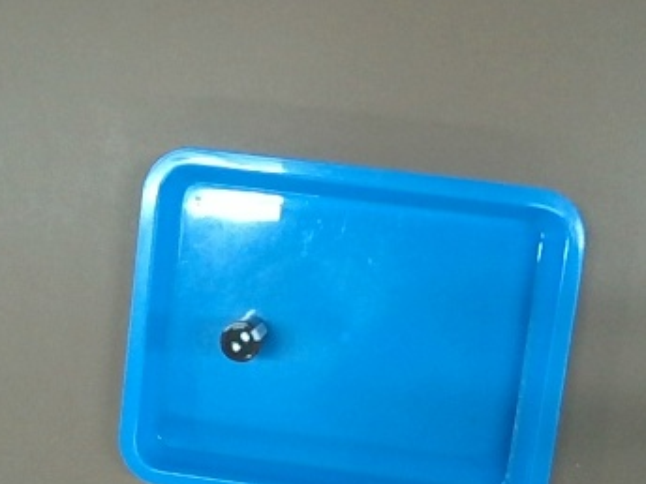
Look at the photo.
Find the distance between the blue tray @ (348, 483) and the camera.

56.6 cm.

please estimate depth for the spot at (94, 441)

58.6 cm.

Depth of the spot at (579, 38) from the viewer?

57.2 cm.

What's the camera's distance to the spot at (19, 256)?

58.7 cm.

From the viewpoint of this shot, is the spot at (85, 132) under 100 cm away? Return a boolean.

True

How far away from the viewer does the spot at (594, 400) sit?

57.3 cm.

